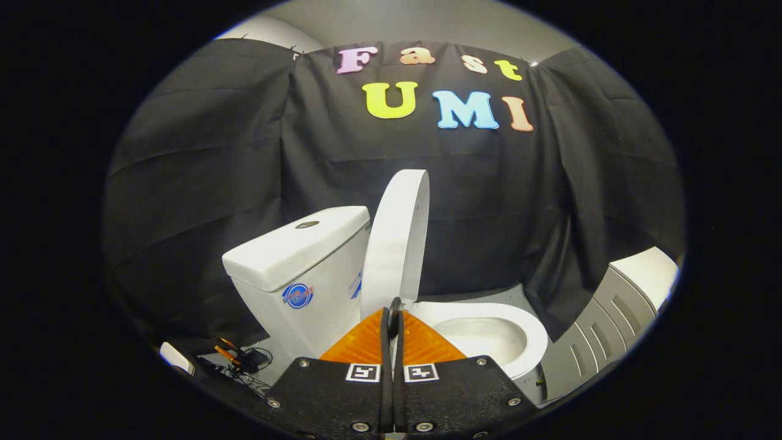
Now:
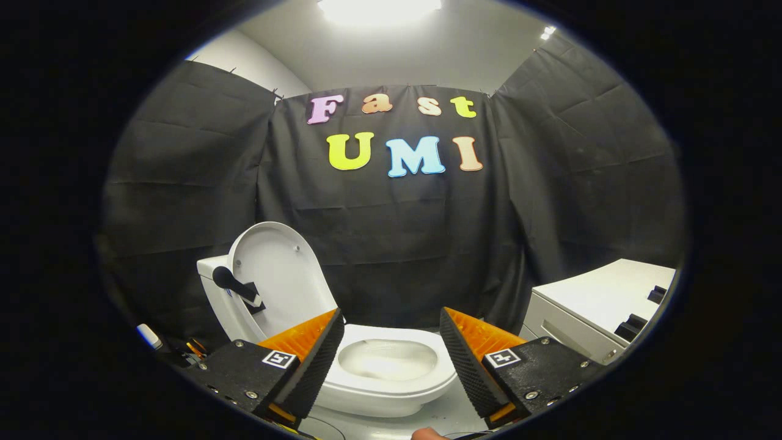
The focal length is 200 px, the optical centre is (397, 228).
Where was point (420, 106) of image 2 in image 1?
[464, 62]
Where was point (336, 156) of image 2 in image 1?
[376, 104]
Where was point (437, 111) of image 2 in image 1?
[483, 70]
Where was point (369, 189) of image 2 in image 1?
[416, 140]
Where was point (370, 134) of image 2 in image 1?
[413, 84]
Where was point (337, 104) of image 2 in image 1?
[370, 55]
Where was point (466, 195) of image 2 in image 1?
[518, 155]
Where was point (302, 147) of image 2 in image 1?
[333, 96]
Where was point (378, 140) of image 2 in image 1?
[423, 90]
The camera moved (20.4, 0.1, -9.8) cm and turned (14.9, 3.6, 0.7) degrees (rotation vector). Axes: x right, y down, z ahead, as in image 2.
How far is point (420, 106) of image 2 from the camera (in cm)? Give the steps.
Same point in image 1: (464, 62)
Lens distortion: too large to triangulate
Depth by eye ≈ 125.9 cm
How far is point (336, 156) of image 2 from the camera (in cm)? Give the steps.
Same point in image 1: (376, 104)
Lens distortion: too large to triangulate
Depth by eye ≈ 119.2 cm
